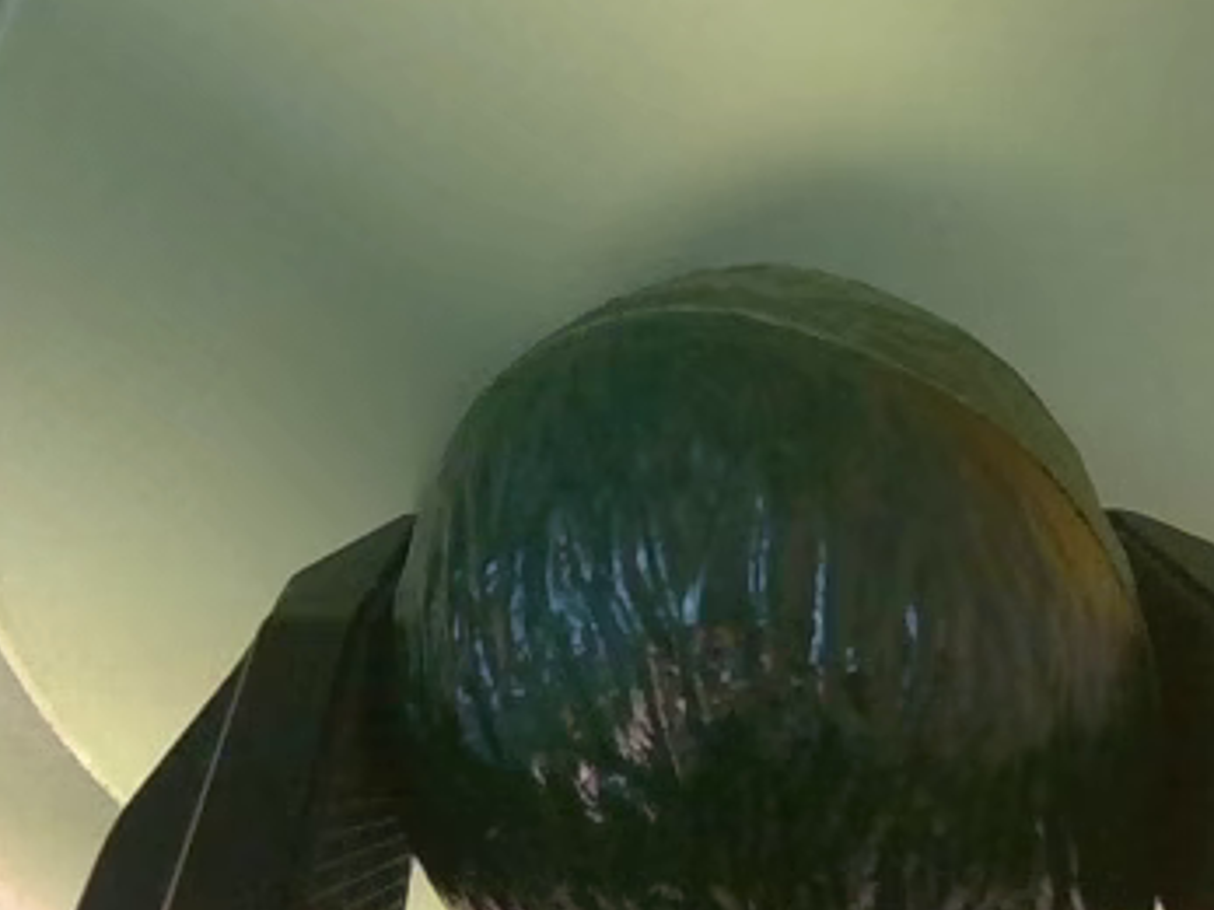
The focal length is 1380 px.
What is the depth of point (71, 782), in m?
0.149
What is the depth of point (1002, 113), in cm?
13.1
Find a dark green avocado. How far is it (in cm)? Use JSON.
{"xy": [785, 768], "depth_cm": 8.9}
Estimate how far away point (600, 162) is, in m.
0.130
